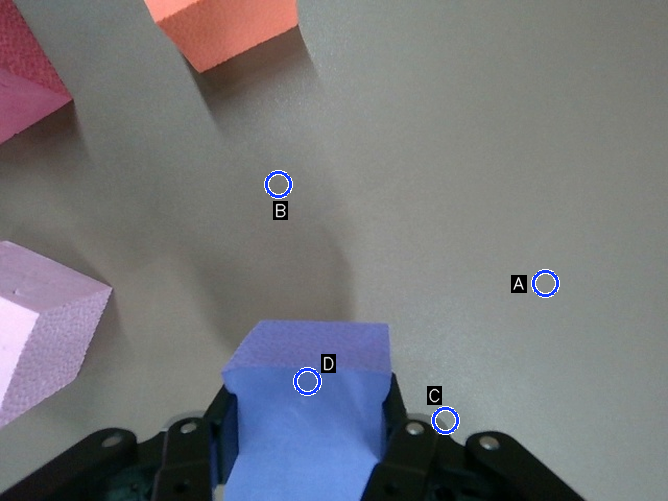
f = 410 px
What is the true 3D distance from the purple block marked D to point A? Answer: 16.8 cm
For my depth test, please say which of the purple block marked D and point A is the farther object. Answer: Point A is more distant.
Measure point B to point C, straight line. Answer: Just about 16.9 cm.
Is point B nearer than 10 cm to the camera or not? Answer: no
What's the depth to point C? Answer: The depth is 24.1 cm.
